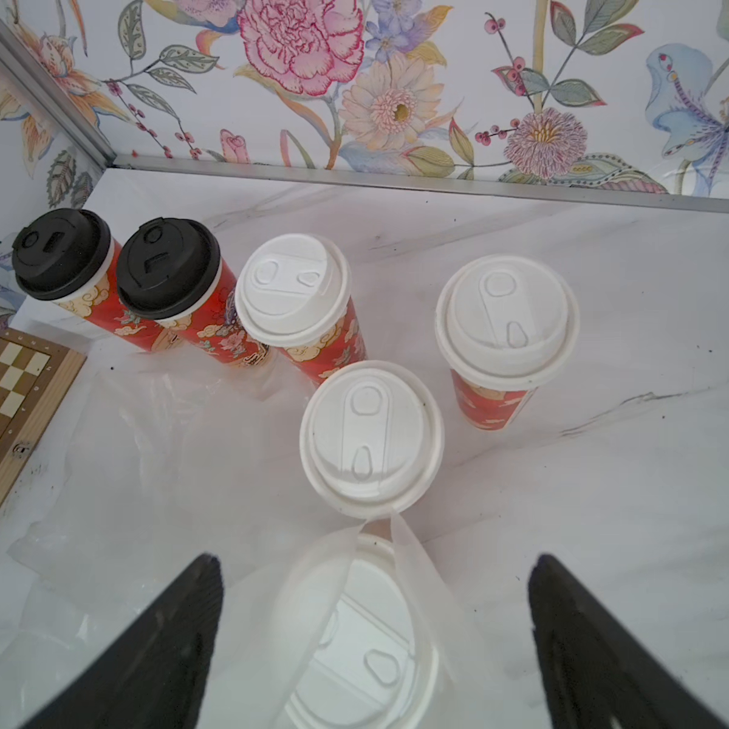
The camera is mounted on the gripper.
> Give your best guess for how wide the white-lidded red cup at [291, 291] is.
Close to 8 centimeters.
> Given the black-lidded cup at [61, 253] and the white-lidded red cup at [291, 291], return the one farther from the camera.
That's the black-lidded cup.
